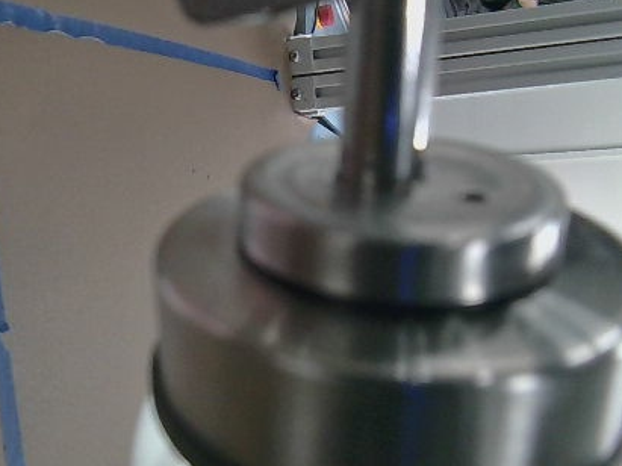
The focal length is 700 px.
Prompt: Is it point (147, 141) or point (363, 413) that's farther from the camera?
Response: point (147, 141)

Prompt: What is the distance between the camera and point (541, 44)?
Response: 21.8 in

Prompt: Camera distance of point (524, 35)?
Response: 21.9 in

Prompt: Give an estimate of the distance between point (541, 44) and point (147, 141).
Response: 12.9 in

